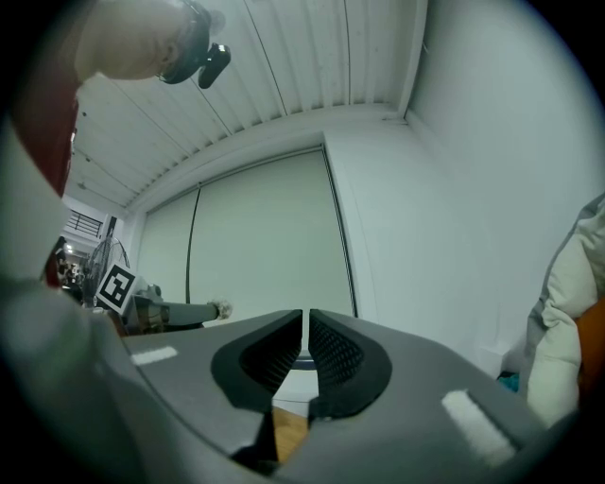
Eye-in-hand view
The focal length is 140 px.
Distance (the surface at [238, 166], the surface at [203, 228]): 88 cm.
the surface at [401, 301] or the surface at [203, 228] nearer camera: The surface at [401, 301].
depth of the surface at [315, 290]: 107 cm.
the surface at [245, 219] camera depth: 138 cm.
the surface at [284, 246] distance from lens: 122 cm.
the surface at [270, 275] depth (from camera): 117 cm.
